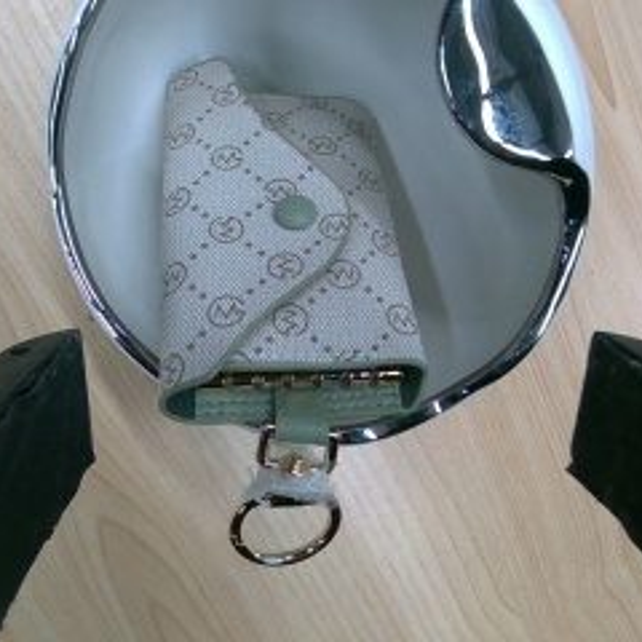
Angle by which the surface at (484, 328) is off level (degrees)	66°
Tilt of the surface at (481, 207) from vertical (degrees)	16°
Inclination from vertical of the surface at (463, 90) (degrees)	78°
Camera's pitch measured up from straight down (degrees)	19°
